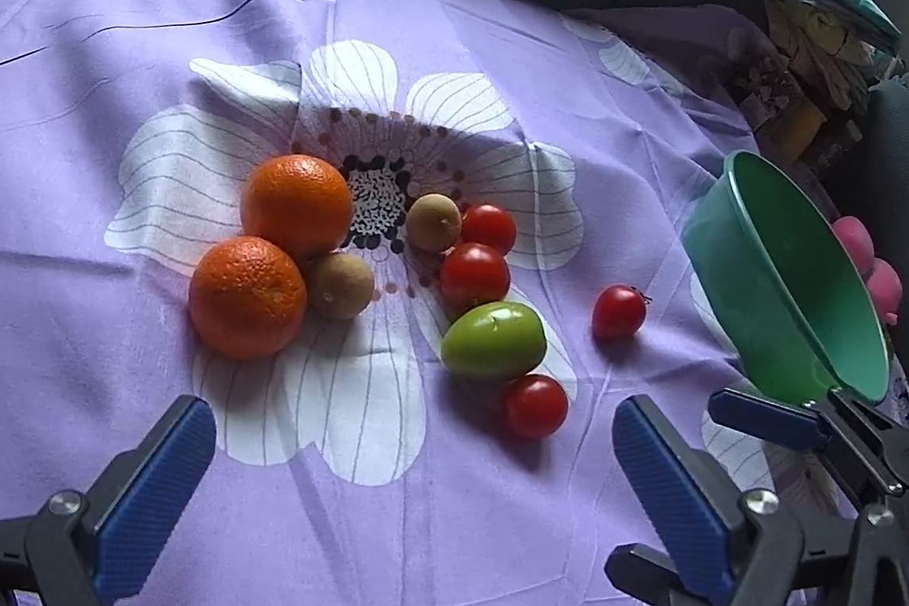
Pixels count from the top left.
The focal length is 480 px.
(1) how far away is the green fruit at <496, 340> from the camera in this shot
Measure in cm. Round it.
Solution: Maybe 18 cm.
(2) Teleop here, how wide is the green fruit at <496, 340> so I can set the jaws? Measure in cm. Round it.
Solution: It measures about 4 cm.
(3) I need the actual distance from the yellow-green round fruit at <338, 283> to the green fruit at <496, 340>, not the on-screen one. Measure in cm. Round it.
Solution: The distance is about 6 cm.
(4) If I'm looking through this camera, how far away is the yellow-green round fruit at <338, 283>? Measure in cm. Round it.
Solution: The depth is 18 cm.
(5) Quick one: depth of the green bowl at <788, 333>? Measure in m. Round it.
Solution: It's about 0.19 m away.
